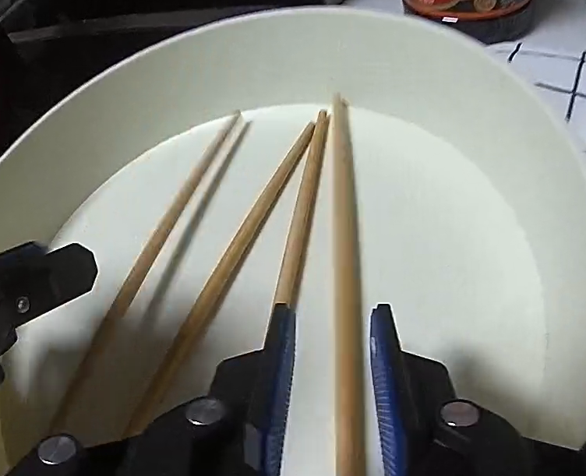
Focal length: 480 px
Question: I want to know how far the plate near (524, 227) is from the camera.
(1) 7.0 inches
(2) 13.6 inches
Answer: (1)

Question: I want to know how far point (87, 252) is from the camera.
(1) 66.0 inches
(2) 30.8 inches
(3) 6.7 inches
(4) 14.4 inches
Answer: (3)

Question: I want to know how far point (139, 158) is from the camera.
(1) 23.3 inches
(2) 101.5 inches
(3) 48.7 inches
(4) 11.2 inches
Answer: (4)

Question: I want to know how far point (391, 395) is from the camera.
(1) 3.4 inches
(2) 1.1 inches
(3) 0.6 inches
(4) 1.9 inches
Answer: (1)

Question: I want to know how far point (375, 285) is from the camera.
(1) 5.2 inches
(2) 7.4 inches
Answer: (2)

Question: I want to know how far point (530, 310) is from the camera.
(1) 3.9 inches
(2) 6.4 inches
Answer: (2)

